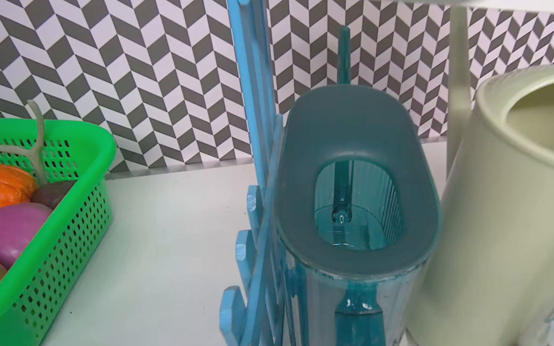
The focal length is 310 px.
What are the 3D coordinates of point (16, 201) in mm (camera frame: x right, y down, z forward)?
(-249, 26, 359)

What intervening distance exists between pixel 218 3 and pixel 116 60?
14.3cm

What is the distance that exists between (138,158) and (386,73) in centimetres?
39.6

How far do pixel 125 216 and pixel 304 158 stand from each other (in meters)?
0.308

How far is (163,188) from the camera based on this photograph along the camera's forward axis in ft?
1.514

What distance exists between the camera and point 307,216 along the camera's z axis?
178 millimetres

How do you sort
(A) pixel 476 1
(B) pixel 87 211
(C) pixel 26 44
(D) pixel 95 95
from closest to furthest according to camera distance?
(A) pixel 476 1, (B) pixel 87 211, (C) pixel 26 44, (D) pixel 95 95

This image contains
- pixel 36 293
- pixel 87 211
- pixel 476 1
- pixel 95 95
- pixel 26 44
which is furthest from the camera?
pixel 95 95

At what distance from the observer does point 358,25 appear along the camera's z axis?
0.422 m

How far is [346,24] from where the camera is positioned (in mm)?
420

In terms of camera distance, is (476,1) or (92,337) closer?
(476,1)

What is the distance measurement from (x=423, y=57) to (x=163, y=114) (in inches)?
15.43

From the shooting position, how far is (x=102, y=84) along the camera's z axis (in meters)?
0.449

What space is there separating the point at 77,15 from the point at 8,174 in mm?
176

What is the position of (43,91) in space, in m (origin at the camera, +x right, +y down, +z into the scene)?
(-0.282, -0.094, 0.450)

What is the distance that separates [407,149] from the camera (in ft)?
0.620

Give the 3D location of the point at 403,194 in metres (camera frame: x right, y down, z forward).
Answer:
(0.074, 0.012, 0.171)

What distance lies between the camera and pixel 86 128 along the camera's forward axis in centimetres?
38.8

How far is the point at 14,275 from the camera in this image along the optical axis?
0.259 meters

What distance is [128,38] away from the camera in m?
0.417

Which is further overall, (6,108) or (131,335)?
(6,108)

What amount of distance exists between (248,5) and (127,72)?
33.9cm

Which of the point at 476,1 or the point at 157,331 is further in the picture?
the point at 157,331
